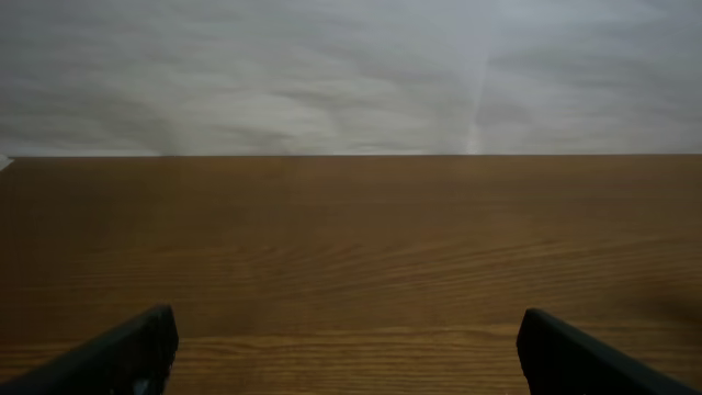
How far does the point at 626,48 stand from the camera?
1.880ft

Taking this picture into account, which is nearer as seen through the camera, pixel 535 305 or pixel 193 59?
pixel 535 305

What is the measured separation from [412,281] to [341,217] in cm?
14.0

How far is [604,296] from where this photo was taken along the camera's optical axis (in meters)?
0.344

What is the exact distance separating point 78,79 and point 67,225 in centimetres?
27.0

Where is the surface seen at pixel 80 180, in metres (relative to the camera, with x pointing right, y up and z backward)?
(-0.412, 0.028, -0.553)

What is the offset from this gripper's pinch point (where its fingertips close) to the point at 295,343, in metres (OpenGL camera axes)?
(-0.040, -0.086, -0.200)

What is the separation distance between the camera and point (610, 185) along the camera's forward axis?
547 mm

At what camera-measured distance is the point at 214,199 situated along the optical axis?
50.5cm

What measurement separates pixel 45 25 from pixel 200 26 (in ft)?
0.752

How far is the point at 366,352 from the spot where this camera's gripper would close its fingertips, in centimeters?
21.4

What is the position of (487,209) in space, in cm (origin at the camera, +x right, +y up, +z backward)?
(19.7, -1.4, -48.4)

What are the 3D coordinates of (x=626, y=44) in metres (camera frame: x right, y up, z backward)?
(0.459, 0.249, -0.570)

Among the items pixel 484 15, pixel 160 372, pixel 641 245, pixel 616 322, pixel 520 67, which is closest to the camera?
pixel 160 372

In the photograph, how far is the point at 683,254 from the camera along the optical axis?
402mm

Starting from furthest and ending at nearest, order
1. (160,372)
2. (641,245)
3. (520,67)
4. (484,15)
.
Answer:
(520,67) → (484,15) → (641,245) → (160,372)

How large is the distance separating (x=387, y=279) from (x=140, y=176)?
437mm

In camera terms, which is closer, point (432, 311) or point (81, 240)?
point (432, 311)

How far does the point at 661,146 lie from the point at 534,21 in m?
0.371

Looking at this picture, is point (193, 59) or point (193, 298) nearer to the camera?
point (193, 298)

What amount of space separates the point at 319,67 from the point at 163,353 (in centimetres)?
54.2

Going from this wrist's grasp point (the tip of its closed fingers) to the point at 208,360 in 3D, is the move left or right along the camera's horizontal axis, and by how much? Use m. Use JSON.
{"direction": "left", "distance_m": 0.108}

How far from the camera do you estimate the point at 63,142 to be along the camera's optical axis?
619 millimetres

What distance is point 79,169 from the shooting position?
23.03 inches

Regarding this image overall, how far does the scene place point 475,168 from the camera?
0.601 m

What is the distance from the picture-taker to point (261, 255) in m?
0.399

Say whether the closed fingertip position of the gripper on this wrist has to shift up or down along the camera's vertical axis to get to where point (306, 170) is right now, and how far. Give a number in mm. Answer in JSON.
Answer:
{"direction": "up", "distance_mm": 82}
